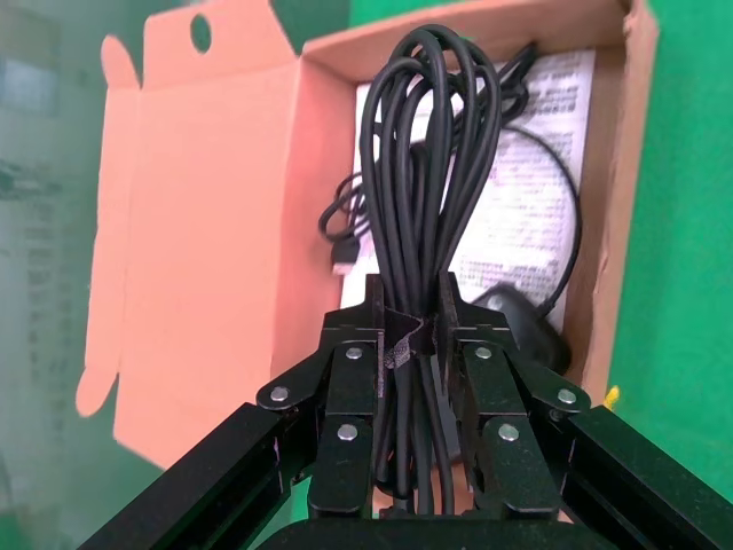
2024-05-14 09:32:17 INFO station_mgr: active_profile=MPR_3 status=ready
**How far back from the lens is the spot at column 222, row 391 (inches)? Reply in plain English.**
The camera is 12.9 inches from the spot at column 222, row 391.

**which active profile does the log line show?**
The active profile is MPR_3.

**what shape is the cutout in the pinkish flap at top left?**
The cutout is oval.

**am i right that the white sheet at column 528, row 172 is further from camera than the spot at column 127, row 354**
no

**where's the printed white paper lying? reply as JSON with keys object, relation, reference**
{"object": "printed white paper", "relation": "in", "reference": "open cardboard box"}

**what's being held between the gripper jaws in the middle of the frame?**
It's a looped bundle of black cable.

